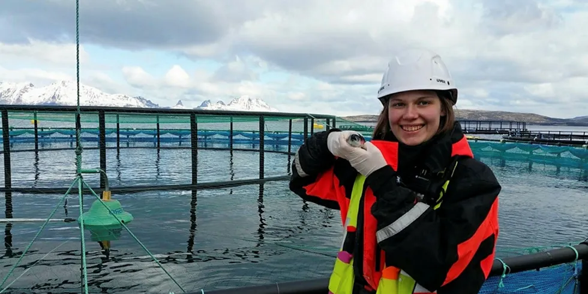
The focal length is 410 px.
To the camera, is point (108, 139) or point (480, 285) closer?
point (480, 285)

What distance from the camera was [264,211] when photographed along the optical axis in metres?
9.16

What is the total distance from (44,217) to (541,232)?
9.89m

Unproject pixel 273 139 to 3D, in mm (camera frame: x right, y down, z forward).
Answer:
(-1534, -578, 30125)

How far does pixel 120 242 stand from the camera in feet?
21.5

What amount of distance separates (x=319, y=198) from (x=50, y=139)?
101ft

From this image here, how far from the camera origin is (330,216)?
8797 mm

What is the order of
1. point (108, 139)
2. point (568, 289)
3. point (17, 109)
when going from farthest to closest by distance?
point (108, 139) > point (17, 109) > point (568, 289)

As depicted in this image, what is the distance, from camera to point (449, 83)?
168cm

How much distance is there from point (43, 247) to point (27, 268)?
34.3 inches

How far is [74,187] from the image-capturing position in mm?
9695

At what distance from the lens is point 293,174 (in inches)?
79.7

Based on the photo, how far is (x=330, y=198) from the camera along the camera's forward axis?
1994mm

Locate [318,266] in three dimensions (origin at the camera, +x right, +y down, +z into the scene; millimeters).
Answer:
(350, 1719, 5852)

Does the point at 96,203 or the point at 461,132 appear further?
the point at 96,203

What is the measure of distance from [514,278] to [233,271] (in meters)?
3.85

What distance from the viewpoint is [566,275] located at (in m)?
2.79

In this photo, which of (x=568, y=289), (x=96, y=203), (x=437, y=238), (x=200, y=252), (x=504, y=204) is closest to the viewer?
(x=437, y=238)

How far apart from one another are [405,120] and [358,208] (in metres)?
0.41

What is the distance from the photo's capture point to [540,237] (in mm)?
7812

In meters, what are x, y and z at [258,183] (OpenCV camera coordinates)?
(-1.03, 1.04, 11.78)

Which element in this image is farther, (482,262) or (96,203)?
(96,203)

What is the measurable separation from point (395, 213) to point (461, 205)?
0.23m
